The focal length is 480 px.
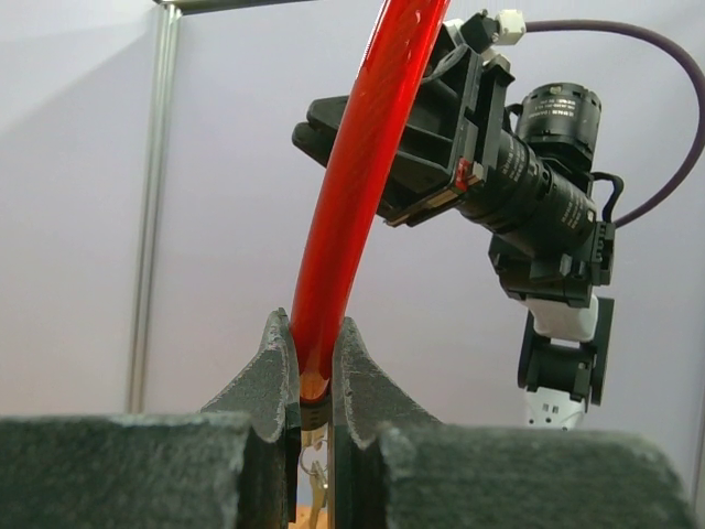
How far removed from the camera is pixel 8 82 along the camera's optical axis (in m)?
0.684

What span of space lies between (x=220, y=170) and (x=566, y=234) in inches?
30.22

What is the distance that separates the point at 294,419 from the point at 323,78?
0.891 metres

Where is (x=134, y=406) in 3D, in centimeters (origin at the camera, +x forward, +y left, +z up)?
(99.8, 47.3, -30.7)

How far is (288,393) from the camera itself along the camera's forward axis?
8.7cm

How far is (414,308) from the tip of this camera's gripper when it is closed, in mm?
701

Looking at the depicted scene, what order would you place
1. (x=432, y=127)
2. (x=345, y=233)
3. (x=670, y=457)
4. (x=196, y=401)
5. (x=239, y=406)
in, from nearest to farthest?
(x=239, y=406), (x=345, y=233), (x=432, y=127), (x=670, y=457), (x=196, y=401)

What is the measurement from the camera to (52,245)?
0.782 m

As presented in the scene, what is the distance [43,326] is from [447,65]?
0.803 meters

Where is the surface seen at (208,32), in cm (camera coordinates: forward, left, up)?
(95.9, 29.6, 47.6)

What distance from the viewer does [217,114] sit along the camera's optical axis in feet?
3.121

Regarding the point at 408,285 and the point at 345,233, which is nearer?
the point at 345,233

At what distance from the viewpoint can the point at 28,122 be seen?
28.36 inches

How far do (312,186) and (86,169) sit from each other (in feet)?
1.355

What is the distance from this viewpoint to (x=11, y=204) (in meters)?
0.707

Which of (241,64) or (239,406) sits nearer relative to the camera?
(239,406)

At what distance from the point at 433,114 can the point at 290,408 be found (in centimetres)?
23.0

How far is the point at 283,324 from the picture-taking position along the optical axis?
0.398 ft

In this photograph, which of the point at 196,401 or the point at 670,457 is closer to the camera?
the point at 670,457

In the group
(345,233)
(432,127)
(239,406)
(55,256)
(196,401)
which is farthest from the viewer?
(196,401)

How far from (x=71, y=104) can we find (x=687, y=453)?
1.122 m

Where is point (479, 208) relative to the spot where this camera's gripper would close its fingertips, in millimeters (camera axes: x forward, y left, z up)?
(153, -89, 53)

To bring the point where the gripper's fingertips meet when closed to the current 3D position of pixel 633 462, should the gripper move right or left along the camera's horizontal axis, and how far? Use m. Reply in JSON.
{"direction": "right", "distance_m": 0.031}

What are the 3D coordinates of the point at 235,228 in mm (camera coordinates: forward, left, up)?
(941, 236, 71)

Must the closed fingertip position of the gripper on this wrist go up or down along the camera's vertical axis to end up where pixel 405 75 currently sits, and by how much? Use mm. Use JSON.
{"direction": "up", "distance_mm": 57}

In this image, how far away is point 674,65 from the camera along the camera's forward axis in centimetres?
72.1

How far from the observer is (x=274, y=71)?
2.998ft
